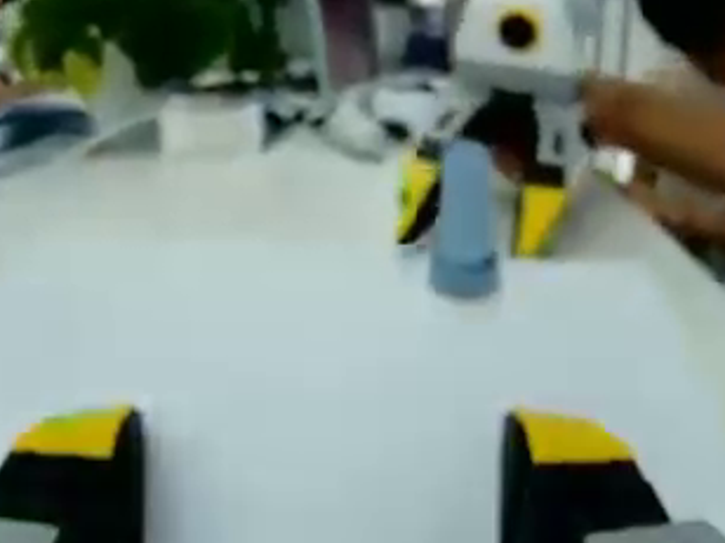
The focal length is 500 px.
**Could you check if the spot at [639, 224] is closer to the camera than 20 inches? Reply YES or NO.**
YES

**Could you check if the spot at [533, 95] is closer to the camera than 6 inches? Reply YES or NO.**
NO

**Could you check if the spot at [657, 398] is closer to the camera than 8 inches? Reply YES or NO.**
YES

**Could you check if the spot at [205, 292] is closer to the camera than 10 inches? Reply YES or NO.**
YES

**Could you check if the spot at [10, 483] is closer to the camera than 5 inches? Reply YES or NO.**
YES

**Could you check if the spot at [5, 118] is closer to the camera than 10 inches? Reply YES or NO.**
NO

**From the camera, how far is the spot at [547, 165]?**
approx. 9.6 inches

